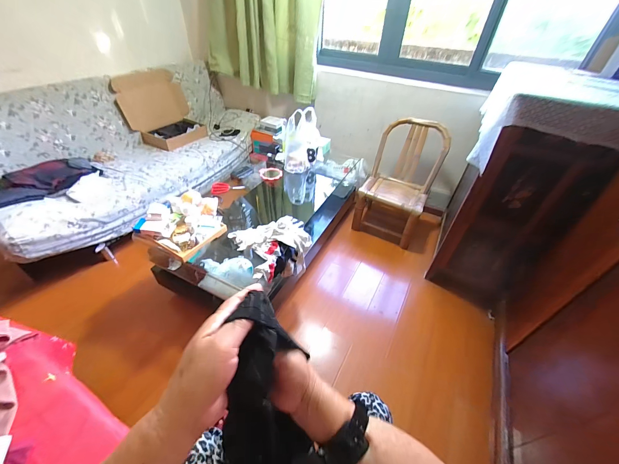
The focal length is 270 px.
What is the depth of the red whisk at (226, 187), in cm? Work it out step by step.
Edge pixels: (211, 188), (245, 188)
Physical size ~ 17.9 cm
Apparent size = 245 - 211 = 34 px
Distance from the camera = focal length * physical size / apparent size = 270 * 17.9 / 34 = 142.1 cm
